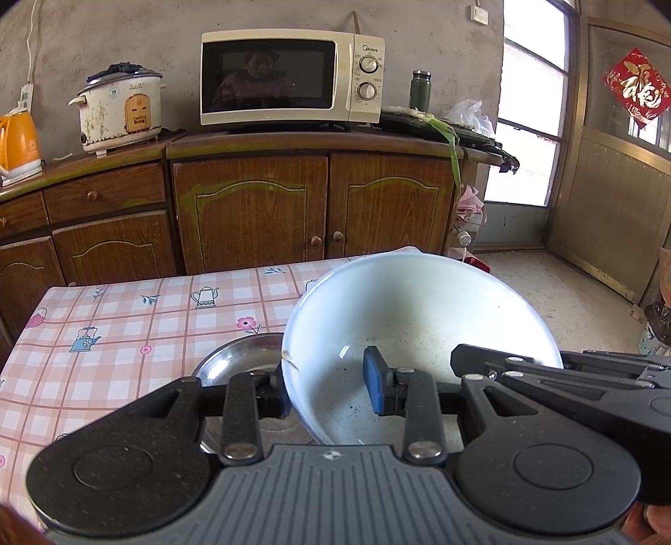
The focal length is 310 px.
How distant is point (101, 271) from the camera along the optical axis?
67.1 cm

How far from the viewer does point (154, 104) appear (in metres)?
0.679

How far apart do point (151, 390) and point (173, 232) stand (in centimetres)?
46.8

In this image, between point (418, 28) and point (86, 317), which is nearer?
point (86, 317)

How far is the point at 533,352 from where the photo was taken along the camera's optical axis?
0.429ft

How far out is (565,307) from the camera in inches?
52.95

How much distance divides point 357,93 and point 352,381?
0.748 meters

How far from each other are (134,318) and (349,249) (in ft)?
1.834

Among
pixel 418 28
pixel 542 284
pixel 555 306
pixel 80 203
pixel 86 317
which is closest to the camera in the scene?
pixel 86 317

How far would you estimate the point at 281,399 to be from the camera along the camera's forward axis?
10.0cm

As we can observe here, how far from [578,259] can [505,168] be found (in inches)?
61.72

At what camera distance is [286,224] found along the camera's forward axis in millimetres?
753

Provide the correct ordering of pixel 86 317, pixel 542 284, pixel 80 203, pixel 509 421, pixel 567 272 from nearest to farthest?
pixel 509 421 < pixel 86 317 < pixel 80 203 < pixel 542 284 < pixel 567 272

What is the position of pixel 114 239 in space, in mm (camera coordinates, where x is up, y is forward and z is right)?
(118, 647, -556)

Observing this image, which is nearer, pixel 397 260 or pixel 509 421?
pixel 509 421

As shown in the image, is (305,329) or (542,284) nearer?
(305,329)

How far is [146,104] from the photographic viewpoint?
0.644m

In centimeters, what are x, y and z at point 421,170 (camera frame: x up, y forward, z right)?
(30.5, 76.4, 23.0)

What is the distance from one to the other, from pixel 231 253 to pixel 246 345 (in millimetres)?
404

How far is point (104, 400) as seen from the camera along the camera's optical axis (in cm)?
32.0

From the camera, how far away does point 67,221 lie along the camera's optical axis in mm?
577

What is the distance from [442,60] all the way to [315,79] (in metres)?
0.782

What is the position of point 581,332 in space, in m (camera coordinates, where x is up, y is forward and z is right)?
(-0.225, 1.170, 1.215)
